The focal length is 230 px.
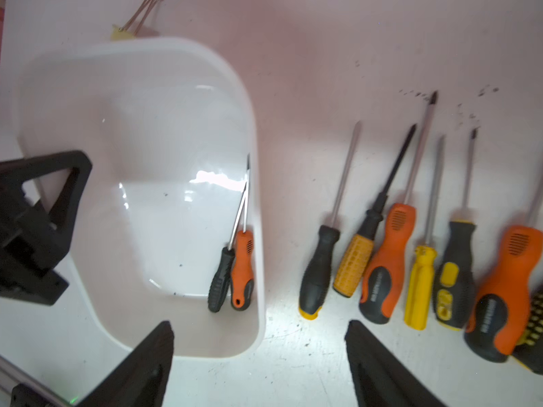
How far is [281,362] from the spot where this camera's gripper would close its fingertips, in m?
0.196

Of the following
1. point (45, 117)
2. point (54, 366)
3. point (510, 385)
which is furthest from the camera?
point (54, 366)

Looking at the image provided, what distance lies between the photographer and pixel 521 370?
0.651 ft

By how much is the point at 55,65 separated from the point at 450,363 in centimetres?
38.0

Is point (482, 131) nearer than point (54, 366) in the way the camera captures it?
Yes

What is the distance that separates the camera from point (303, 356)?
0.247 metres

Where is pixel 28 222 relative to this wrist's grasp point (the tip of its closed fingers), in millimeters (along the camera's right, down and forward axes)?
(-150, -40, 42)

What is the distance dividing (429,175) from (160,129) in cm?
25.5

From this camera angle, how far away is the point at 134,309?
24.4 cm

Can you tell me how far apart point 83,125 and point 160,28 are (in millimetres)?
187

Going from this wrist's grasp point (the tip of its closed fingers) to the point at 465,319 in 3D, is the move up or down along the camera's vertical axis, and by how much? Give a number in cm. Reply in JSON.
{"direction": "down", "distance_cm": 3.7}

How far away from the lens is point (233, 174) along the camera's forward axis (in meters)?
0.234

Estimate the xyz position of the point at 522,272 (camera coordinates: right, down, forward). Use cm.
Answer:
(19.2, 4.9, 18.0)

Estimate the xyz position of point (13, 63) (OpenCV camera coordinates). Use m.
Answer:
(-0.442, -0.224, 0.377)

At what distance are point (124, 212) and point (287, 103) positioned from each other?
0.683 ft

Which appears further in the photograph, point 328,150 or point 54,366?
point 54,366

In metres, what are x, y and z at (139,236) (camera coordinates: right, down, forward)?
(-0.149, 0.035, 0.253)

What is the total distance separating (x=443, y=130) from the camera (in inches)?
8.36

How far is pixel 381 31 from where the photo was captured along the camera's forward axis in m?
0.227

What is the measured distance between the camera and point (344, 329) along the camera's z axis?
0.776ft

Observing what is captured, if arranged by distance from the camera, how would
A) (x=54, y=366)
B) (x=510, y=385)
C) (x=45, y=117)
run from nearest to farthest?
(x=45, y=117), (x=510, y=385), (x=54, y=366)

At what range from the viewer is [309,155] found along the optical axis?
244 mm

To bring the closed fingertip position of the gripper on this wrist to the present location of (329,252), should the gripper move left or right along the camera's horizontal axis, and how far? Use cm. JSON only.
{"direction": "right", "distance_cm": 5.8}

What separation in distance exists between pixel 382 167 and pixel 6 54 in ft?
2.052

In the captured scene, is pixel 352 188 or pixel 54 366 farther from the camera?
pixel 54 366

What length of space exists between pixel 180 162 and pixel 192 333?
0.166m

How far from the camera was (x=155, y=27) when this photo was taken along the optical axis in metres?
0.299
